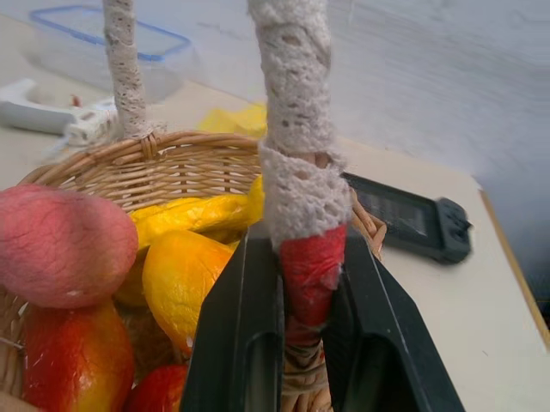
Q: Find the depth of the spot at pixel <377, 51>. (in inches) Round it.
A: The camera is 20 in from the spot at pixel <377, 51>.
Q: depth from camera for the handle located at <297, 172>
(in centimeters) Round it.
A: It's 6 cm away.
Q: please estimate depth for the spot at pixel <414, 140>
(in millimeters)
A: It's roughly 573 mm from the lens.
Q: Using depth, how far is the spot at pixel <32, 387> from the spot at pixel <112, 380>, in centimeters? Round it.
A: Just about 3 cm.
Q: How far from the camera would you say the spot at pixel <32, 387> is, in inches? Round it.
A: It's about 6 in away.
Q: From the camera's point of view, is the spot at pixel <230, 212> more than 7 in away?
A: yep
